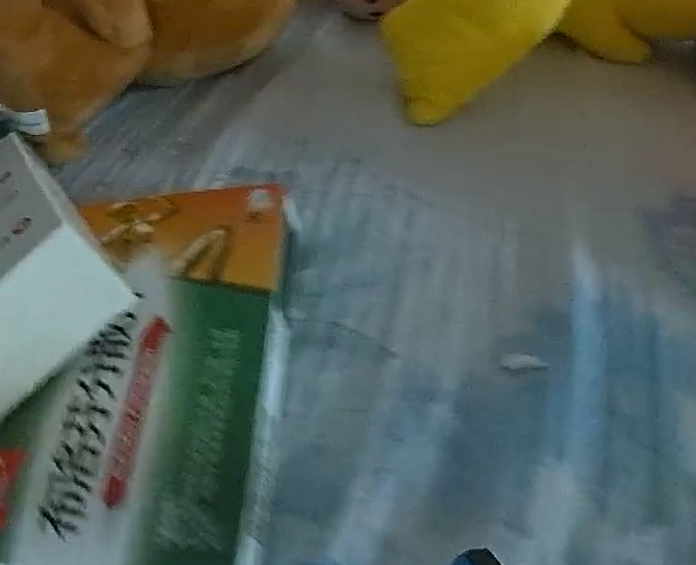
Camera-to-green box at pixel <170, 421> range? Tell me briefly.
I'd estimate 0.145 meters.
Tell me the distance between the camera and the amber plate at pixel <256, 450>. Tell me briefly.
There isn't an amber plate in this view.
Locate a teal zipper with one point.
I can't answer that: there isn't a teal zipper in the photo.
The brown bear at pixel <121, 8> is less than 0.16 meters from camera, true? Return a boolean.
false
